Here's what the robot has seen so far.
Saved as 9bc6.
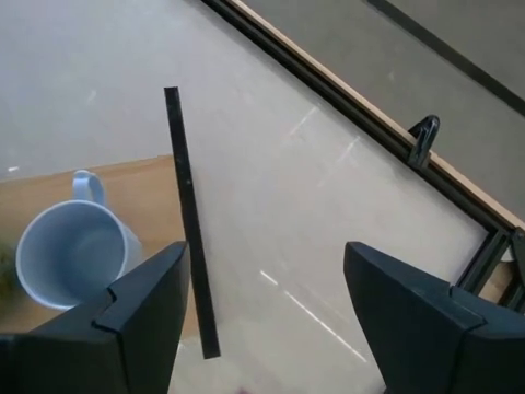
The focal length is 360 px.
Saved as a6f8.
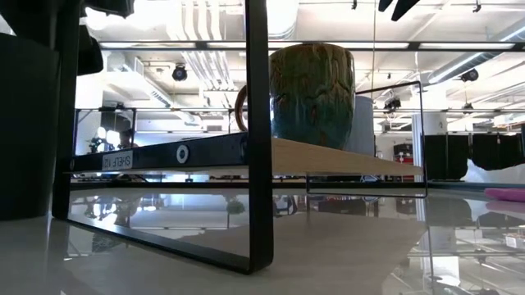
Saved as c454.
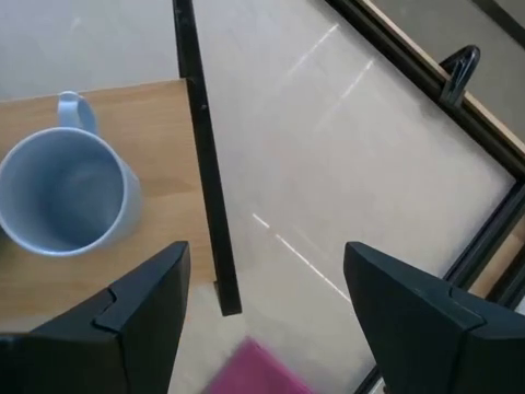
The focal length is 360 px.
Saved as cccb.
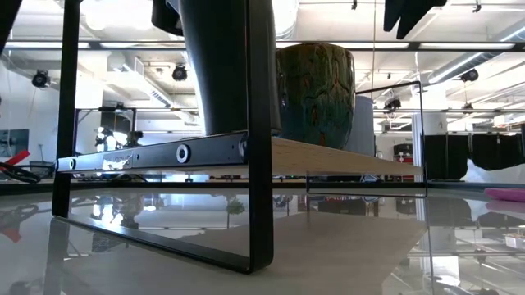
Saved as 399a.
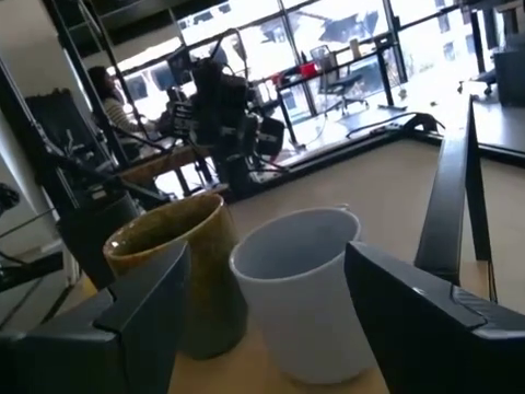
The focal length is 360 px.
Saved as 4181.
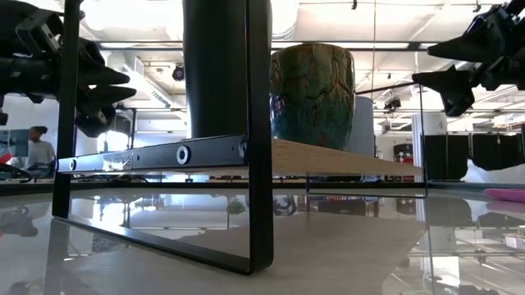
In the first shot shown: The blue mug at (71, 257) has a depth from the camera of 0.349 m.
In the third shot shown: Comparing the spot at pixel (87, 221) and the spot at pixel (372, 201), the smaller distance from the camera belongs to the spot at pixel (87, 221).
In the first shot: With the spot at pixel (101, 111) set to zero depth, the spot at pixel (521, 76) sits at 1.311 m.
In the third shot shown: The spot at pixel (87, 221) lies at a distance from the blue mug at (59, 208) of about 0.027 m.
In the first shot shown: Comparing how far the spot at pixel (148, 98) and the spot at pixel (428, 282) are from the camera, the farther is the spot at pixel (148, 98).
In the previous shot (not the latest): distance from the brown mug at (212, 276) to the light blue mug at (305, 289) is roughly 0.091 m
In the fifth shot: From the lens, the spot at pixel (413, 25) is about 3.865 m away.
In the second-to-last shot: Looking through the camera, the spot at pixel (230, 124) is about 0.573 m away.
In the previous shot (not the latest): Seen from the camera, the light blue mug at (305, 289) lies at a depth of 0.193 m.
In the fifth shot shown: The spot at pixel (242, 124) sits 0.571 m from the camera.
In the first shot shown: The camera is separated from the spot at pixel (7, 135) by 0.440 m.
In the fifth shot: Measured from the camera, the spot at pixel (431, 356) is 0.069 m away.
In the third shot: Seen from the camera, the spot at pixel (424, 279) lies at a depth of 0.080 m.
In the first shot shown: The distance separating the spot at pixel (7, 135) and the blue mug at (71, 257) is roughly 0.217 m.
